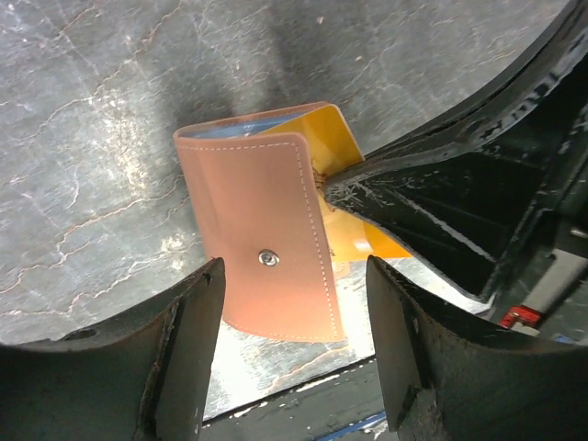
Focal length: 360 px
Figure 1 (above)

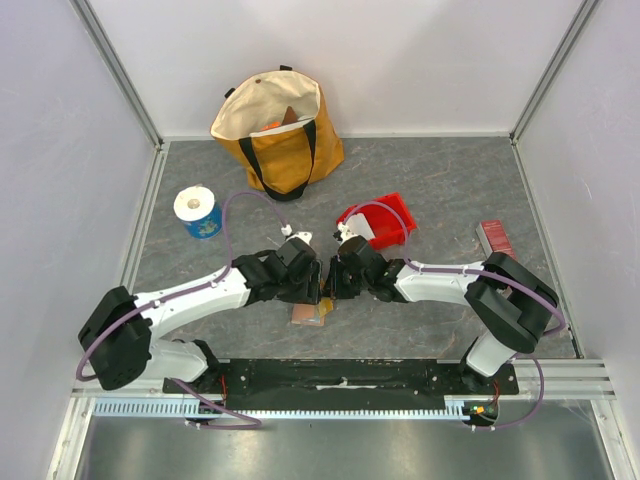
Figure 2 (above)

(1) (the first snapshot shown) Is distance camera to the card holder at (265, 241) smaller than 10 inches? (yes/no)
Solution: yes
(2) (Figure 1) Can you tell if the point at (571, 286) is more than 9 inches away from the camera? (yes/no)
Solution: no
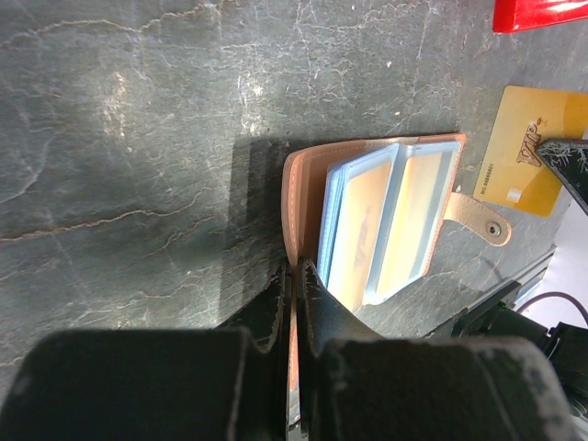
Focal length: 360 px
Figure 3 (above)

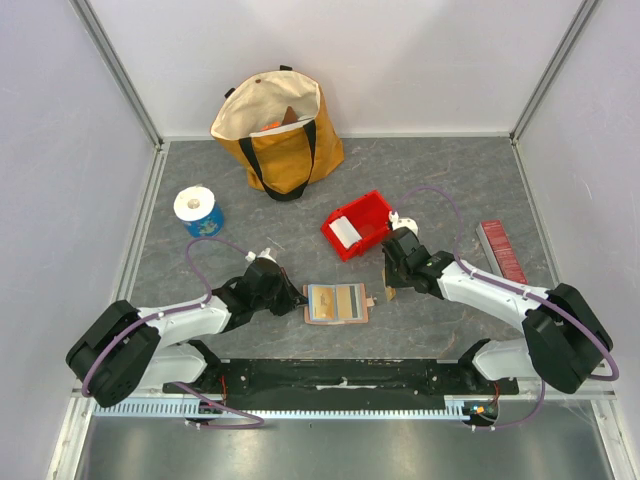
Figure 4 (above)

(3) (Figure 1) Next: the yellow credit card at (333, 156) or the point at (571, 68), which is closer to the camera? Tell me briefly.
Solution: Going with the point at (571, 68).
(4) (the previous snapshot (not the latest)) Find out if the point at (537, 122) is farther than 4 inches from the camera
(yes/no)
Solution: yes
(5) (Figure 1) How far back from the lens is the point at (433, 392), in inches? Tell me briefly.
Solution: Roughly 3.0 inches from the viewpoint.
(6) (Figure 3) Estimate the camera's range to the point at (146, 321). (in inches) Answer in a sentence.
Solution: The depth is 5.0 inches.
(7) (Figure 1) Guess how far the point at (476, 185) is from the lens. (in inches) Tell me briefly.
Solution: Around 4.5 inches.
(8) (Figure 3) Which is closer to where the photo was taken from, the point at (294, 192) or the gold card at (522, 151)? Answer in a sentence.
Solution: That's the point at (294, 192).
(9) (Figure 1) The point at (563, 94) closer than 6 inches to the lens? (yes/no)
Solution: yes
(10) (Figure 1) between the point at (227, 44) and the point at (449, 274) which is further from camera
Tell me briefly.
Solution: The point at (227, 44), I'd say.
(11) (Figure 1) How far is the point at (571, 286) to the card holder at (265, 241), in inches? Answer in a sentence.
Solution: It's about 4.0 inches.
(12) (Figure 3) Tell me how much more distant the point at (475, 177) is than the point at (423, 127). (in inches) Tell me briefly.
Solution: Just about 3.1 inches.
